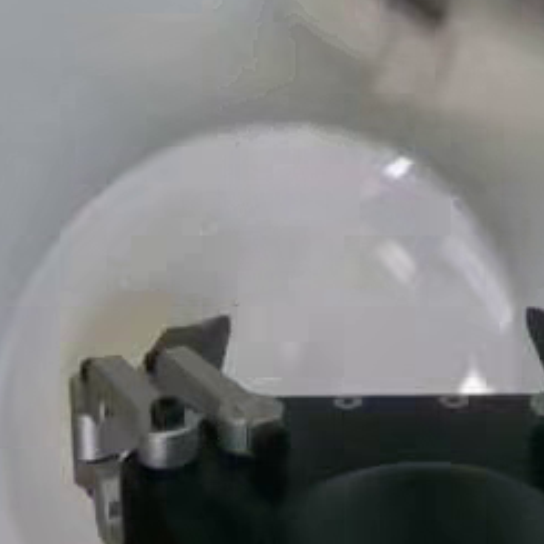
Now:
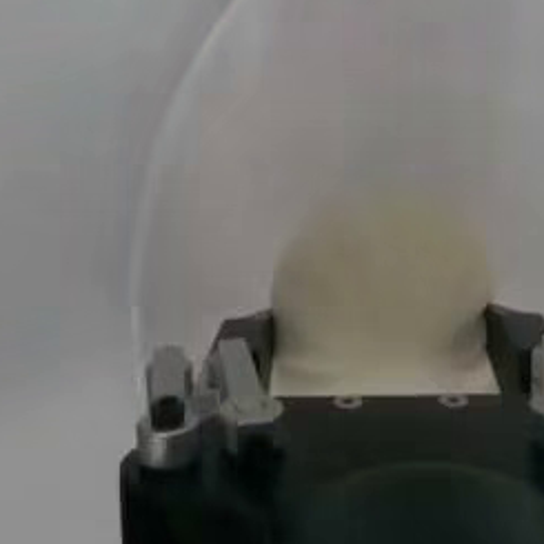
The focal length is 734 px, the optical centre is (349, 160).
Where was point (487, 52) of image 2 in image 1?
[257, 236]
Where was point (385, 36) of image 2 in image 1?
[192, 220]
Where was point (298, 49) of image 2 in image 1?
[135, 223]
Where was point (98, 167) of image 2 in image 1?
out of view
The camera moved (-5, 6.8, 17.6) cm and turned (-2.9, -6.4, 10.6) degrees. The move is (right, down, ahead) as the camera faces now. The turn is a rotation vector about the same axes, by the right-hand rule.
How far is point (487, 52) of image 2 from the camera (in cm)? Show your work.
Same point in image 1: (257, 236)
Lens distortion: small
With the camera's turn undone = (257, 236) rotated by (2.9, 6.4, -10.6) degrees = (351, 206)
Disparity in y = 206 − 52 = 154 px
Pixels from centre = 206 − 160 = 46 px
Depth = (focal length × move down − pixels from centre × move ahead) ÷ disparity = (734 × 6.8 − 46 × 17.6) ÷ 154 = (4991.2 − 809.6) ÷ 154 = 4181.6 ÷ 154 = 27.2 cm
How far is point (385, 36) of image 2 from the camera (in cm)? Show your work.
Same point in image 1: (192, 220)
Lens distortion: small
With the camera's turn undone = (192, 220) rotated by (2.9, 6.4, -10.6) degrees = (286, 202)
Disparity in y = 202 − 36 = 166 px
Pixels from centre = 202 − 160 = 42 px
Depth = (focal length × move down − pixels from centre × move ahead) ÷ disparity = (734 × 6.8 − 42 × 17.6) ÷ 166 = (4991.2 − 739.2) ÷ 166 = 4252 ÷ 166 = 25.6 cm
